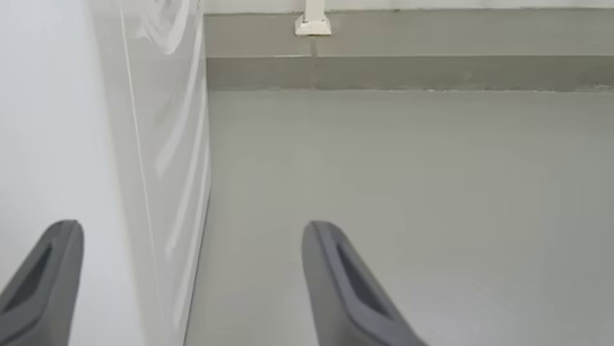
> i need the depth for the surface at (440, 290)
(Unit: millimeters) A rough figure will do. Return JSON.
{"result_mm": 733}
> Need depth of the surface at (301, 51) from the camera. (Unit: millimeters) A rough figure will do. Return JSON.
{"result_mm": 1158}
> whether the surface at (182, 179) is farther from the viewer than the surface at (23, 232)
Return JSON.
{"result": true}
> Judge whether the surface at (294, 292) lies more than 1400 millimeters away from the camera. Return JSON.
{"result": false}
> Estimate the camera's range to the surface at (433, 232). (Unit: millimeters) A rough figure will do. Return JSON.
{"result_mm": 825}
